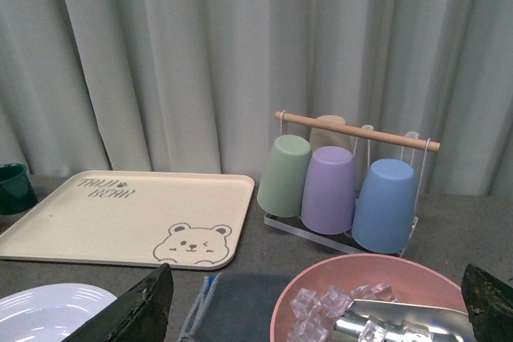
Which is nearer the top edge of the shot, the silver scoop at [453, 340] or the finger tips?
the finger tips
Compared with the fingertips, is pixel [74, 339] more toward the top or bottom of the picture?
bottom
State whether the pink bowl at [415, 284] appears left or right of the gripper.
right
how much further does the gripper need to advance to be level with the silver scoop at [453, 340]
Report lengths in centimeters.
11.7 centimeters
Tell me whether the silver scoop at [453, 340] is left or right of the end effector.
right
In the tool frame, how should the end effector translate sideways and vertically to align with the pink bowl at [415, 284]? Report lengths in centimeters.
right by 13.4 centimeters, down by 20.0 centimeters
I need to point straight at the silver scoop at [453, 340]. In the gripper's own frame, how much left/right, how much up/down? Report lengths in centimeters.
right by 13.6 centimeters, down by 18.4 centimeters
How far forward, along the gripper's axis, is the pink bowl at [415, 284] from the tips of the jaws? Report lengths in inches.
7.8 inches
